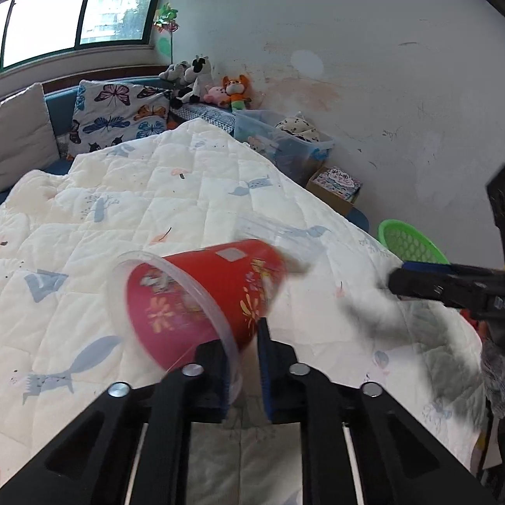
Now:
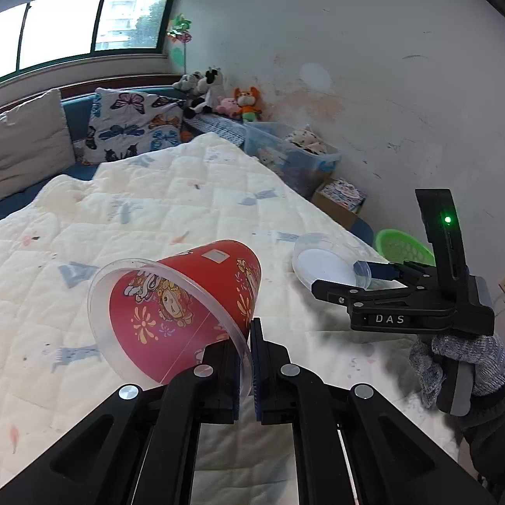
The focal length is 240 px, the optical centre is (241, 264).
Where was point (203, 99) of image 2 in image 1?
[190, 89]
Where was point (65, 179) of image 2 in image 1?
[38, 175]
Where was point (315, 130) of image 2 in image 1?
[307, 117]
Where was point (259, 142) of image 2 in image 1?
[249, 130]
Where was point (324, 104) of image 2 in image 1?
[317, 91]
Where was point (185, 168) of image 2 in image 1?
[168, 156]
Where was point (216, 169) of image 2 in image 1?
[203, 156]
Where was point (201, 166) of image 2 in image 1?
[187, 153]
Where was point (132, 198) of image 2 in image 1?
[109, 192]
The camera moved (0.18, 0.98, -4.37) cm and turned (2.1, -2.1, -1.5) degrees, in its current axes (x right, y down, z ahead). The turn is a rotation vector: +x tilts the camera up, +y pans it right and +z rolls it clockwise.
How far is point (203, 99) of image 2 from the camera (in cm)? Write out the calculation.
In image 1: (190, 89)
Lens distortion: too large to triangulate
Depth by eye: about 125.9 cm
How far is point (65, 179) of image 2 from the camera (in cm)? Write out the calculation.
In image 1: (38, 175)
Lens distortion: too large to triangulate
Depth by eye: about 29.3 cm
